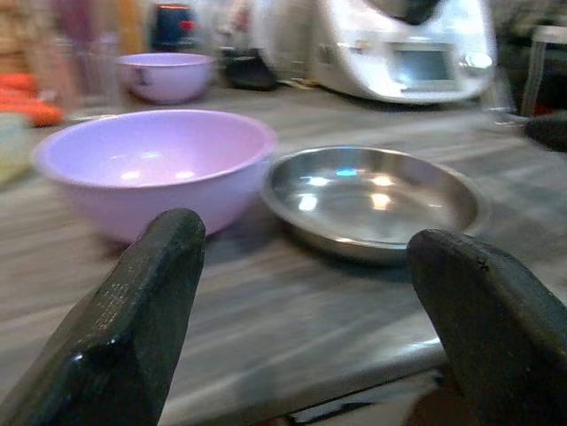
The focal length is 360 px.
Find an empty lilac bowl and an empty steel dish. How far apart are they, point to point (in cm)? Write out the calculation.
Empty lilac bowl: at (151, 169), depth ≈ 27.3 cm
Empty steel dish: at (372, 200), depth ≈ 28.8 cm
Offset across the image ≈ 17.2 cm
Depth offset = 28.8 - 27.3 = 1.5 cm
Straight-line distance = √(offset across the image² + depth offset²) = √(17.2² + 1.5²) = 17.3 cm
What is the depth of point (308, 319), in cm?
18.4
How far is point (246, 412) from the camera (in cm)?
14.7
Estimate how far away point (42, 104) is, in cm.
44.0
